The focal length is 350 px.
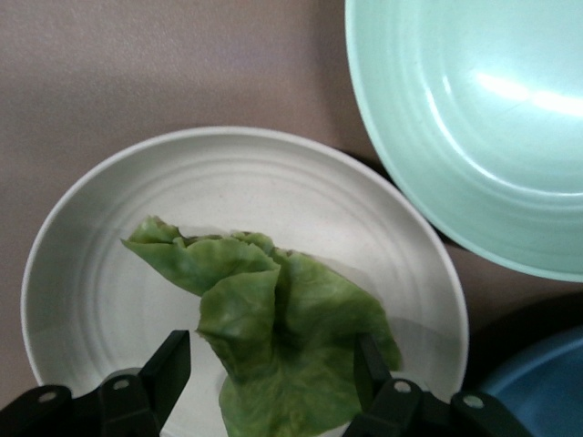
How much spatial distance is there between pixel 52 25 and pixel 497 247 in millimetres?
199

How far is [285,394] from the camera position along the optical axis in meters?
0.167

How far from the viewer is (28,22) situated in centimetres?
14.4

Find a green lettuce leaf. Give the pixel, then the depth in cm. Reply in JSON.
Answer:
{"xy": [291, 341], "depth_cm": 16.1}

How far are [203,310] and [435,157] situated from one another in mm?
109

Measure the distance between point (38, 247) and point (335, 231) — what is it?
0.404 ft

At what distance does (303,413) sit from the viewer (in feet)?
0.554

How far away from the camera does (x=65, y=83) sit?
150mm

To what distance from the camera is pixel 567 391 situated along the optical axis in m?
0.177

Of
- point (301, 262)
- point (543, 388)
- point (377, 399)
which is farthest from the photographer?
point (543, 388)

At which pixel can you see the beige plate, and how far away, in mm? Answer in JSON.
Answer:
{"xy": [91, 219], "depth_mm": 150}

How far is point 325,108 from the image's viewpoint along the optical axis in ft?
0.481

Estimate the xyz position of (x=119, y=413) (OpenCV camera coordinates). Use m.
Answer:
(-0.045, 0.049, 0.090)

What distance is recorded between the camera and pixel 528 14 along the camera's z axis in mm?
129

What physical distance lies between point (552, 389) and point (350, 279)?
0.122 m

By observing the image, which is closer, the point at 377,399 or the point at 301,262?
the point at 377,399

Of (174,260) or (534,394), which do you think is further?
(534,394)

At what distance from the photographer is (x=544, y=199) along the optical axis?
0.471 ft

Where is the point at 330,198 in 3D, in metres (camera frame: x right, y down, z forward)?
(0.014, -0.010, 0.141)
